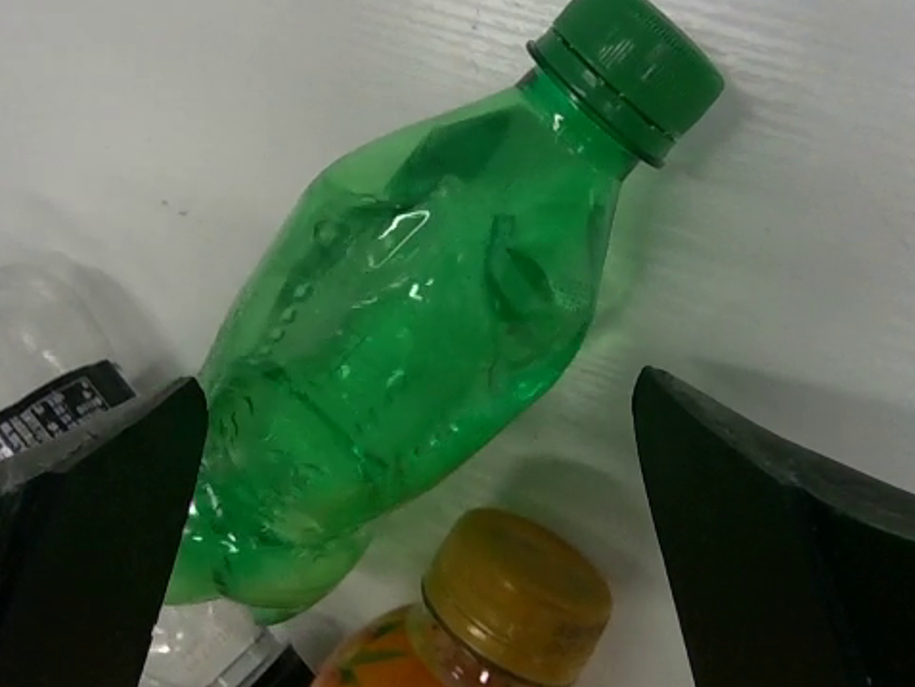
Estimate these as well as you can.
is the green bottle at column 418, row 299 within 4 cm of the gripper fingertips, measured straight-line?
[A] Yes
[B] No
A

If the orange bottle at column 469, row 666 were slid to the green bottle at column 418, row 299, which way would it move in the image, down or up?
[A] up
[B] down
A

